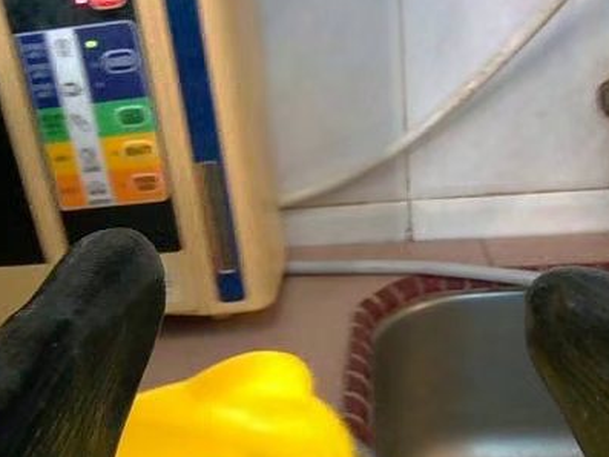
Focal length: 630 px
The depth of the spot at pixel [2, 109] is 35.1 centimetres.
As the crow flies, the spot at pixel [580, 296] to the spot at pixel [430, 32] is 42.8 centimetres.
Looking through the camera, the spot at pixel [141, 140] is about 35.2 centimetres away.
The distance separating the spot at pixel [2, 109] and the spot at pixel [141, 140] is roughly 8.1 centimetres.
